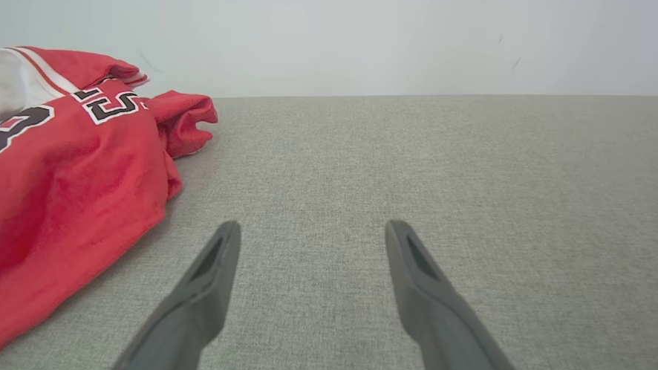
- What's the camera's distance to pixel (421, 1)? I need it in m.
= 0.560
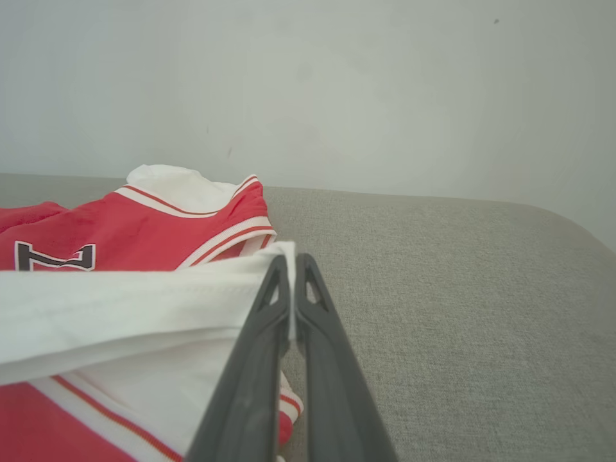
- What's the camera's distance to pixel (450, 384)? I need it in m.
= 0.173
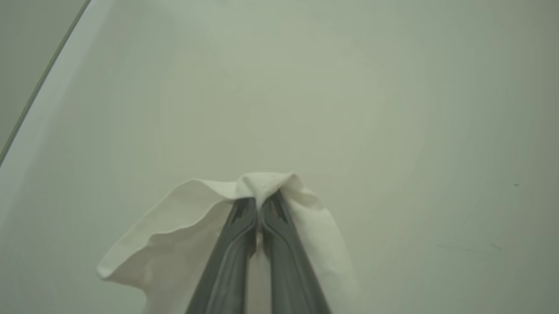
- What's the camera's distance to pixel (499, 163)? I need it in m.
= 0.422
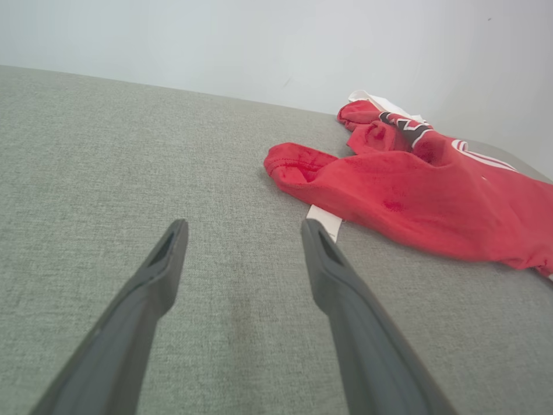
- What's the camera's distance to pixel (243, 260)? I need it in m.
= 0.176
